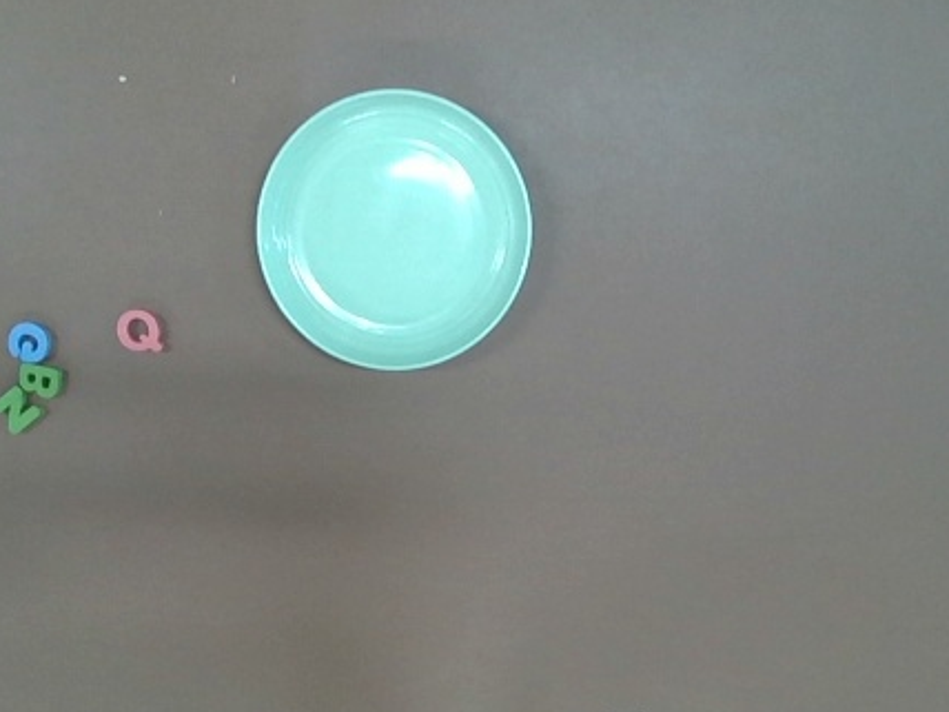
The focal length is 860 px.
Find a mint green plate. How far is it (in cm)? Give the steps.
Position in the image: (391, 216)
Opposite edges: (394, 89), (394, 369)
Size in pixels = 369 - 89 = 280 px
True size ≈ 19.9 cm
Depth = focal length × true size / size in pixels = 860 × 19.9 / 280 = 61.1 cm
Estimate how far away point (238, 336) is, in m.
0.66
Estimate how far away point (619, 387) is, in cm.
66.2
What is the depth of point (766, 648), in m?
0.71
